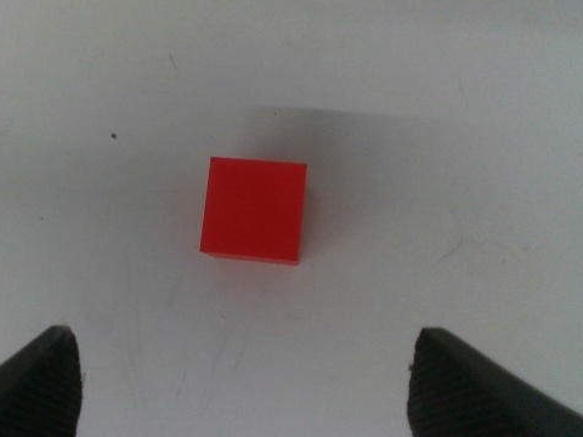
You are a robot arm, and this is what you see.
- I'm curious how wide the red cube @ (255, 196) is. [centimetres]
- I'd put it at 4.9 cm.
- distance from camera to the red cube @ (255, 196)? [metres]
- Roughly 0.280 m.
